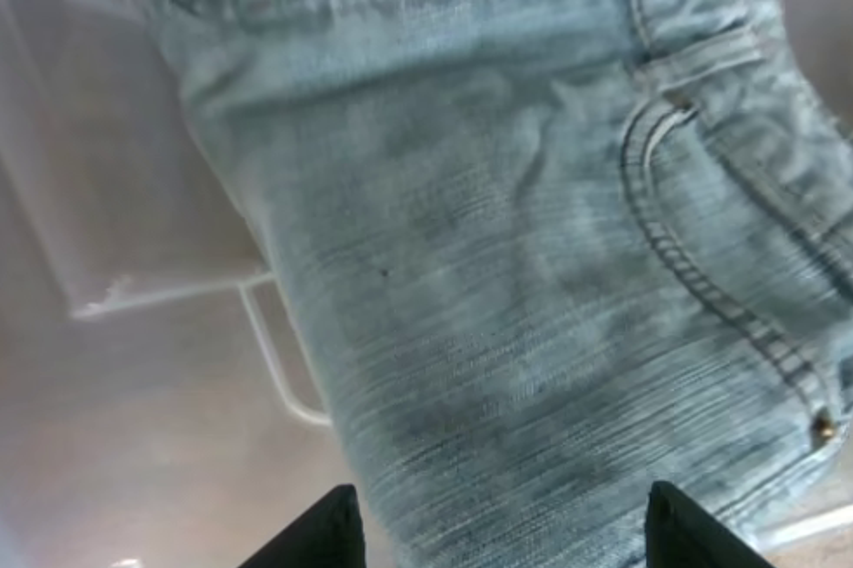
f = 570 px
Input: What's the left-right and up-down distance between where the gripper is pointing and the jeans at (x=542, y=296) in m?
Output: 0.009 to the right, 0.017 up
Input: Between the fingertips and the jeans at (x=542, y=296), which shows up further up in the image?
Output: the jeans at (x=542, y=296)
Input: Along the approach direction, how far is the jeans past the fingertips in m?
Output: 0.051
